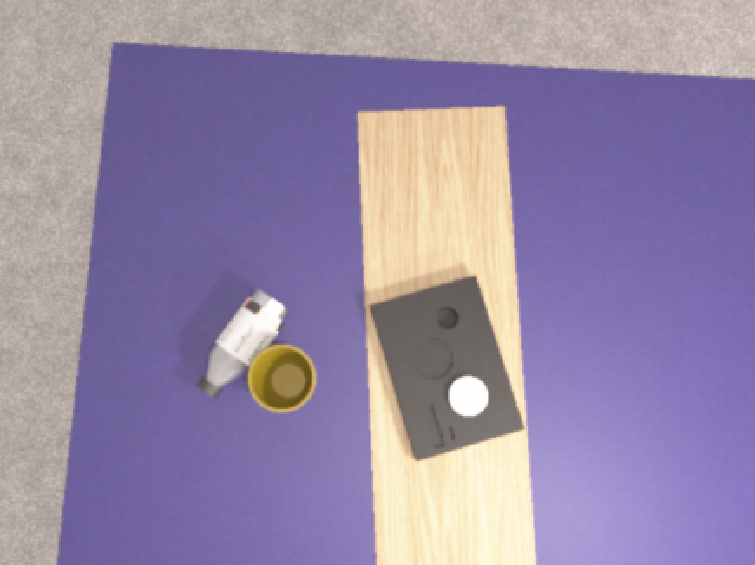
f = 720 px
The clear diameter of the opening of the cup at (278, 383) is 7.3 cm.
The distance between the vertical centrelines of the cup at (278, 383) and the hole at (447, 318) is 21.9 cm.
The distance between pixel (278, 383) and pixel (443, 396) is 21.3 cm.
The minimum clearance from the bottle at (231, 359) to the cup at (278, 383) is 1.2 cm.
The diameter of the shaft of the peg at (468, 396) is 4.8 cm.
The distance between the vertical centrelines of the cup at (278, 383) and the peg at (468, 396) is 22.8 cm.
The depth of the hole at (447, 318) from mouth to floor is 2.1 cm.
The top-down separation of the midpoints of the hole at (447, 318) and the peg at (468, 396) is 10.2 cm.
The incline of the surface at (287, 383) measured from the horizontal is 0 deg.
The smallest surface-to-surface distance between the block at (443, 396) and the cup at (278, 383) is 9.4 cm.
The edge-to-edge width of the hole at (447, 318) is 2.9 cm.
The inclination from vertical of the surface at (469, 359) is 90 deg.
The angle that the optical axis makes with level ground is 80 deg.
